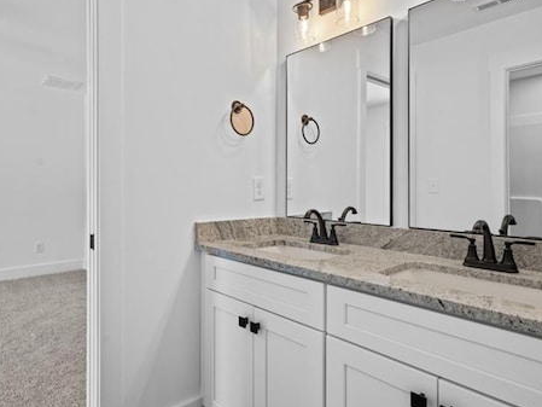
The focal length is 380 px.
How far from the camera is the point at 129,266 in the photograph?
1.63 metres

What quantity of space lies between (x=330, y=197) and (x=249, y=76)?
0.79 meters

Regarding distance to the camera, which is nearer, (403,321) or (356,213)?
(403,321)

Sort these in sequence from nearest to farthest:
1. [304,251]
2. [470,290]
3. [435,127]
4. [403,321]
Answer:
[403,321]
[470,290]
[435,127]
[304,251]

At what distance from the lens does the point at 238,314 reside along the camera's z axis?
5.40ft

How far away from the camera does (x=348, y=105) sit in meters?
1.95

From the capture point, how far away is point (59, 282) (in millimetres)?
4243

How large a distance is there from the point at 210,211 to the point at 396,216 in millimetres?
881

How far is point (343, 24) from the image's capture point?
1913 millimetres

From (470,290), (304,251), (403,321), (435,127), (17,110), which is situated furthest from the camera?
(17,110)

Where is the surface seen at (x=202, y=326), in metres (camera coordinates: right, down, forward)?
(-0.34, 0.59, 1.87)

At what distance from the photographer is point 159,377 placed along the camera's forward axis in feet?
5.72

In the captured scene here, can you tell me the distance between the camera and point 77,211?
16.2ft

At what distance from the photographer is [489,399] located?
98cm

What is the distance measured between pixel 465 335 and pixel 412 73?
3.70 ft

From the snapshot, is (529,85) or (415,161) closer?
(529,85)

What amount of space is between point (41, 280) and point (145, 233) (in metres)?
3.42

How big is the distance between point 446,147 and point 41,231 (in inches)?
185

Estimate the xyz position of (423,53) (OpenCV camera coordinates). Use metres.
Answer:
(0.64, -0.64, 1.65)

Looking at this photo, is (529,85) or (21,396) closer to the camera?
(529,85)

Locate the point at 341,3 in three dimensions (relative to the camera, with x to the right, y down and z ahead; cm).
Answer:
(35, -100, 188)

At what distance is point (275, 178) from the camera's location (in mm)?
2229

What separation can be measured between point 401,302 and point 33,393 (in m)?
2.05
